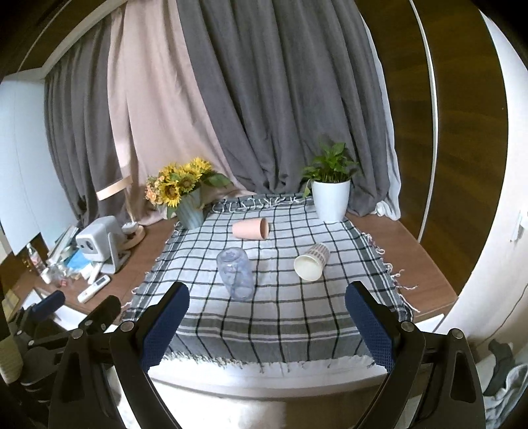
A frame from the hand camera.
How about the houndstooth paper cup at 309,265, does it exceed 3 centimeters across?
=> yes
wondering how long the houndstooth paper cup at 309,265 is
=> 10.0 centimeters
Give me the range from the camera to the leafy green plant at 330,167.
=> 60.5 centimeters
teleop here, will the pink cup at 255,228 fit between the pads at 10 centimeters open?
=> yes
I'd like the real length of the pink cup at 255,228, please.
=> 12.1 centimeters
